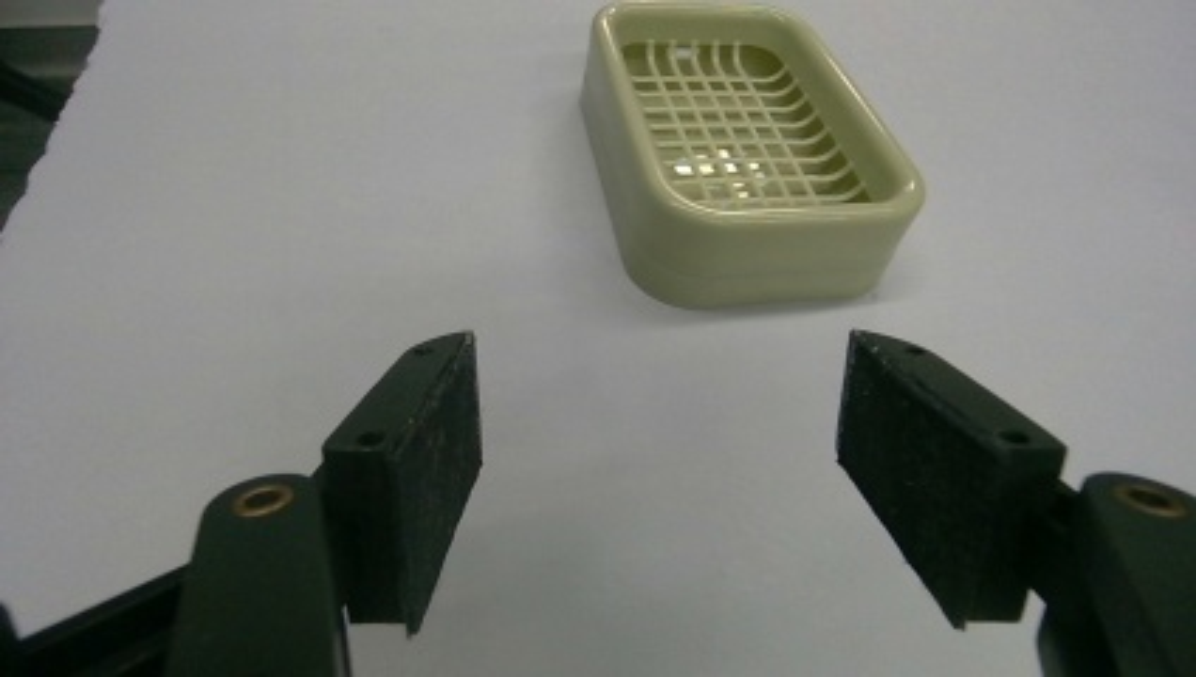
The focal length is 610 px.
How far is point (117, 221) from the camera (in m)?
0.179
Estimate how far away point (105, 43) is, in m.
0.232
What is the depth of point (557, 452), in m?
0.149
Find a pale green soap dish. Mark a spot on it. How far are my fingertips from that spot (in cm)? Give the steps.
Where the fingertips would meet: pixel (650, 379), depth ≈ 11.4 cm
Pale green soap dish: pixel (748, 156), depth ≈ 20.7 cm
Forward = object depth - fingertip depth = 20.7 - 11.4 = 9.3 cm
Right of the fingertips ≈ 4.1 cm
Down from the fingertips ≈ -6.9 cm
Total distance = √(forward² + right² + down²) = √(9.3² + 4.1² + (-6.9)²) = 12.3 cm
